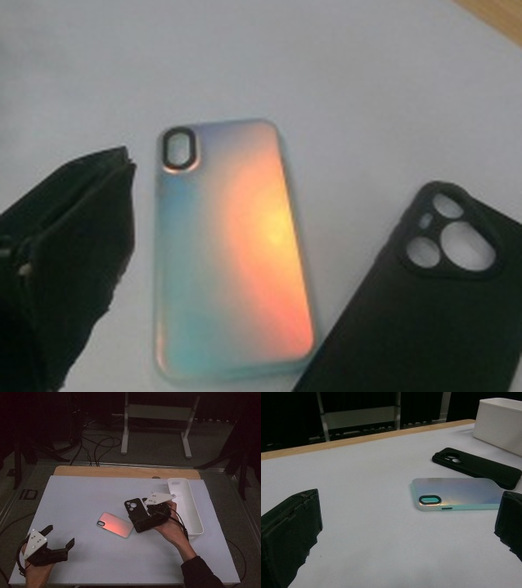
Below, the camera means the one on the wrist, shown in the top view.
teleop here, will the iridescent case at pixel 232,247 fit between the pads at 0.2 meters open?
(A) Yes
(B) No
A
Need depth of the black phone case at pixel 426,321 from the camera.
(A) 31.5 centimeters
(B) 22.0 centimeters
B
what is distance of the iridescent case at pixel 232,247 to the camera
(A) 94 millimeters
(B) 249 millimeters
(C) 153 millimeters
B
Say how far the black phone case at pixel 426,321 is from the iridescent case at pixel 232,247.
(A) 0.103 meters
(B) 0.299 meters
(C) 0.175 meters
A
